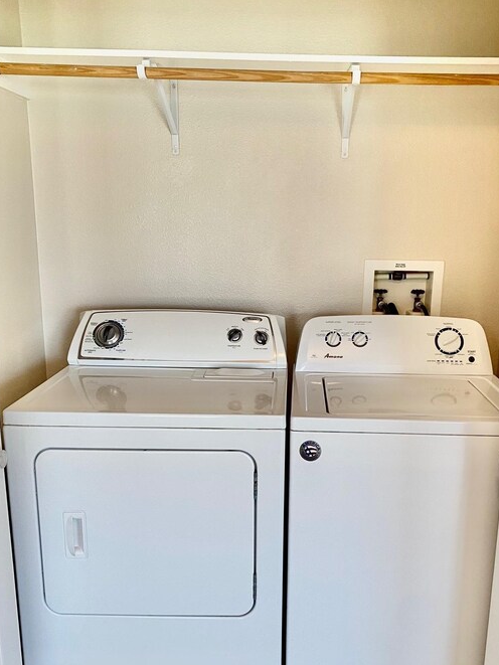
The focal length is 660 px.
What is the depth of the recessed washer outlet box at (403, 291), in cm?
243.6
